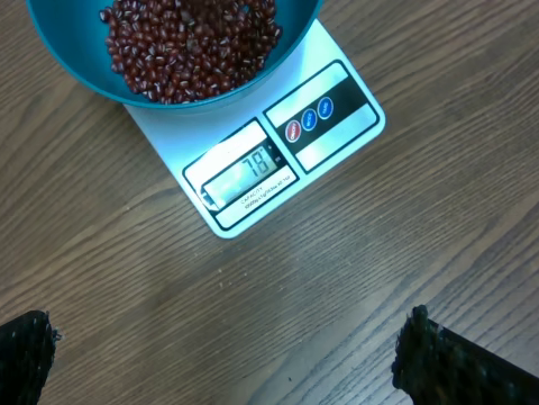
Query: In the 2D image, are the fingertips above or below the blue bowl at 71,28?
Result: below
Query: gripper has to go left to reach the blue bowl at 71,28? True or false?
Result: true
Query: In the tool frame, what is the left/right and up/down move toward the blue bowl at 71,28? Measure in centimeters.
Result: left by 10.0 centimeters and up by 7.1 centimeters
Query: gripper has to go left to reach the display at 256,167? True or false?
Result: false
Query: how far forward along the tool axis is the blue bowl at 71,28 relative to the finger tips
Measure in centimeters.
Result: 18.0 centimeters
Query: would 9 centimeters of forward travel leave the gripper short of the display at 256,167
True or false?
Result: true
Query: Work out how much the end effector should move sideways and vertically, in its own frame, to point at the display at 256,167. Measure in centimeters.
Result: right by 1.8 centimeters and down by 2.1 centimeters
